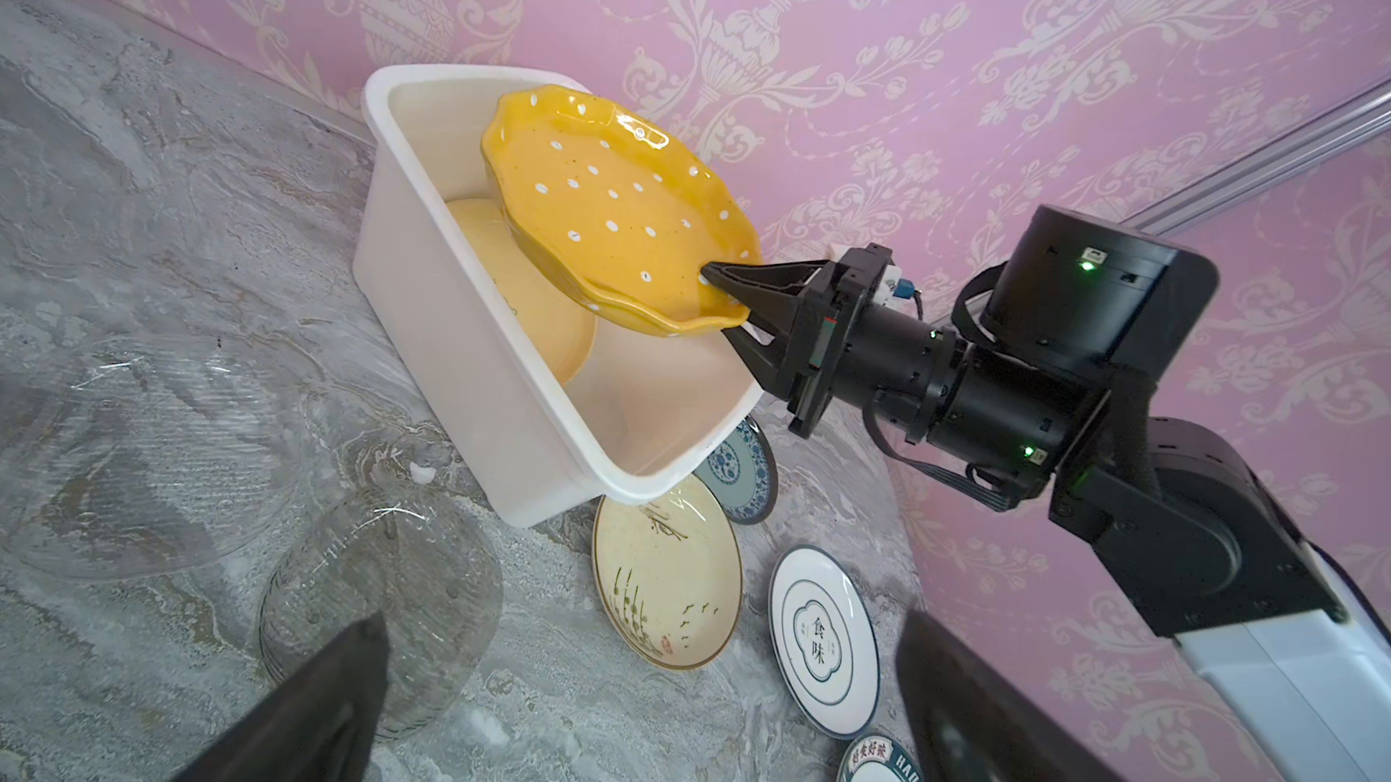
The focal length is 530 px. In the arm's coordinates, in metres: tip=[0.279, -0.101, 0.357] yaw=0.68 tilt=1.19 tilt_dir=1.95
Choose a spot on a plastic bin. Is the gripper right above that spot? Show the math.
Plastic bin: at (520, 450)
Where the gripper would land: (296, 725)
Error right in the image ≈ 0.080 m
Error up in the image ≈ 0.154 m
Image right, in the arm's axes = (cos(yaw), sin(yaw)) = (cos(0.68), sin(0.68)) = (0.778, 0.629)
Image up, in the arm's axes = (-sin(yaw), cos(yaw)) = (-0.629, 0.778)
Move = error right * image right + error up * image up = 0.080 * (0.778, 0.629) + 0.154 * (-0.629, 0.778) = (-0.035, 0.170) m
New position = tip + move = (0.279, -0.101) + (-0.035, 0.170) = (0.244, 0.069) m
Length of the move = sqrt((-0.035)^2 + 0.170^2) = 0.174 m
Lined up (within 0.02 m)? 0.174 >= 0.02, so no
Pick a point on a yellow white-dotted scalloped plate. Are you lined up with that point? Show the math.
Yellow white-dotted scalloped plate: at (619, 208)
Where the gripper would land: (296, 725)
Error right in the image ≈ 0.068 m
Error up in the image ≈ 0.259 m
Image right, in the arm's axes = (cos(yaw), sin(yaw)) = (cos(0.68), sin(0.68)) = (0.778, 0.629)
Image up, in the arm's axes = (-sin(yaw), cos(yaw)) = (-0.629, 0.778)
Move = error right * image right + error up * image up = 0.068 * (0.778, 0.629) + 0.259 * (-0.629, 0.778) = (-0.110, 0.244) m
New position = tip + move = (0.279, -0.101) + (-0.110, 0.244) = (0.169, 0.143) m
Length of the move = sqrt((-0.110)^2 + 0.244^2) = 0.268 m
Lined up (within 0.02 m)? 0.268 >= 0.02, so no
